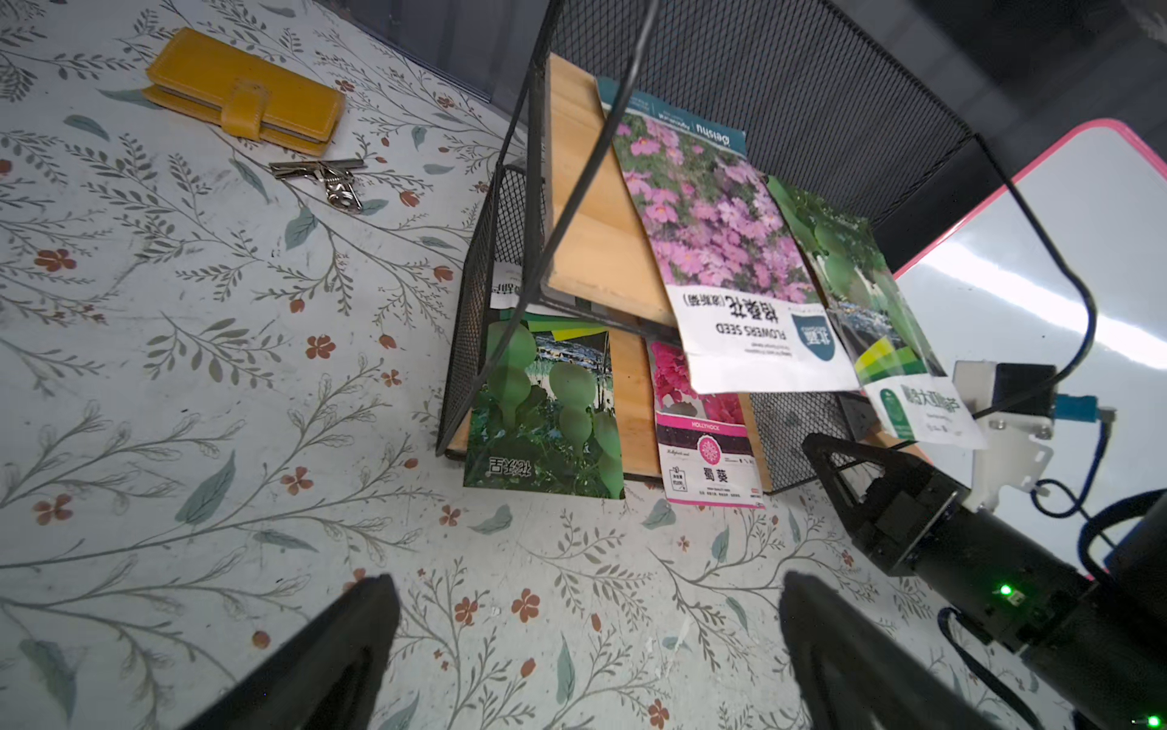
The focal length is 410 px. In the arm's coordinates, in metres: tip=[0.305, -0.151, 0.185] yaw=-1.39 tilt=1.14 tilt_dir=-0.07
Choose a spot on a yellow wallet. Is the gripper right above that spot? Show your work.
Yellow wallet: pixel (220, 84)
Where the gripper would land: (430, 637)
Gap right in the image ≈ -0.215 m
Gap up in the image ≈ 0.310 m
Image right, in the arm's axes = (cos(yaw), sin(yaw)) = (cos(-1.39), sin(-1.39)) = (0.180, -0.984)
Image up, in the arm's axes = (-sin(yaw), cos(yaw)) = (0.984, 0.180)
Move = gap right × image right + gap up × image up = -0.215 × (0.180, -0.984) + 0.310 × (0.984, 0.180) = (0.266, 0.267) m
Goal = tip + move = (0.305, -0.151) + (0.266, 0.267) = (0.571, 0.116) m
Distance to move = √(0.266² + 0.267²) = 0.377 m
Lined up (within 0.02 m)? 0.377 ≥ 0.02, so no
